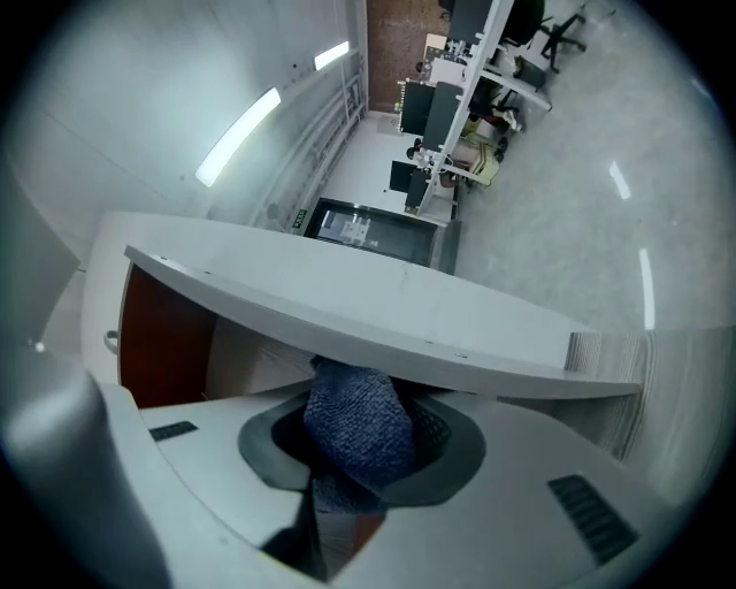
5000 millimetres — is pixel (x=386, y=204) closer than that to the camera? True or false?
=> True.
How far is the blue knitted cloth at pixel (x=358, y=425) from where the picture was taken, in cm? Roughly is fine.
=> ~6 centimetres.
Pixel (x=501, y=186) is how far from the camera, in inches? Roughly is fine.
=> ~61 inches.
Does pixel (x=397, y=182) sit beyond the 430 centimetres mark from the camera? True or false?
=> False.
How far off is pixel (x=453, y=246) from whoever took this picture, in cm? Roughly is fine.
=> ~265 centimetres.
